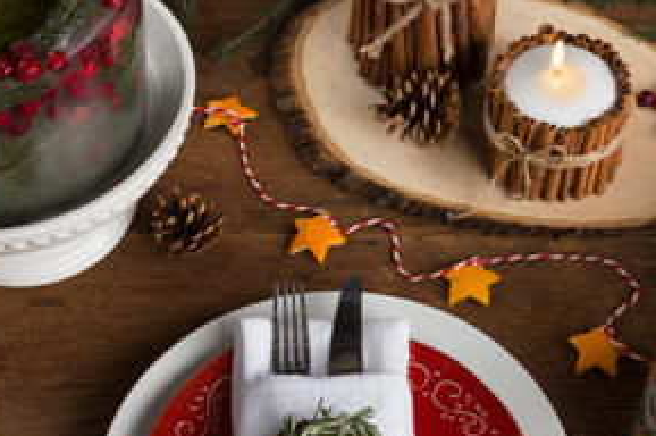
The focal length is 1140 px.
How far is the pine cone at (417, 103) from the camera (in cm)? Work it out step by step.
Edges: (374, 107), (460, 107)
Physical size ≈ 8.2 cm
Size in the image = 460 − 374 = 86 px
Distance from the camera = focal length × physical size ÷ size in the image = 1140 × 8.2 ÷ 86 = 108.7 cm
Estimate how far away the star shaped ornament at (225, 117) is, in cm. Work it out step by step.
Edges: (202, 115), (257, 115)
Physical size ≈ 5.5 cm
Size in the image = 257 − 202 = 55 px
Distance from the camera = focal length × physical size ÷ size in the image = 1140 × 5.5 ÷ 55 = 114.0 cm
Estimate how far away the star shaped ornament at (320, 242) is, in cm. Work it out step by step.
Edges: (289, 241), (346, 241)
Physical size ≈ 5.3 cm
Size in the image = 346 − 289 = 57 px
Distance from the camera = focal length × physical size ÷ size in the image = 1140 × 5.3 ÷ 57 = 106.0 cm
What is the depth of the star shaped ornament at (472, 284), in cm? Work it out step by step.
Edges: (445, 277), (499, 277)
Physical size ≈ 4.9 cm
Size in the image = 499 − 445 = 54 px
Distance from the camera = focal length × physical size ÷ size in the image = 1140 × 4.9 ÷ 54 = 103.4 cm
